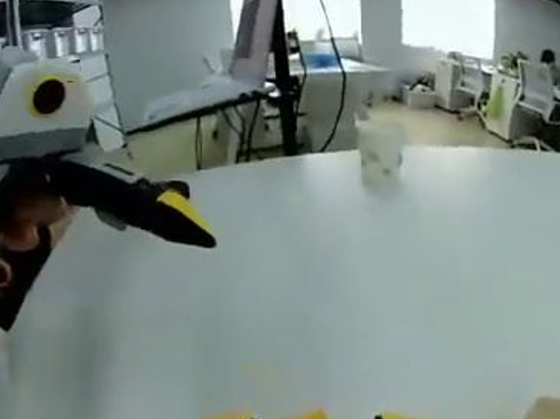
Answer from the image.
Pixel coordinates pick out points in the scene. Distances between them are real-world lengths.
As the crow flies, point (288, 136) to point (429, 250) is 0.565 m.
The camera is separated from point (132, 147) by 3.591 m.
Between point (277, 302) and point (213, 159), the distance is 2.541 m.
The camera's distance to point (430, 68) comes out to 4.121 m.
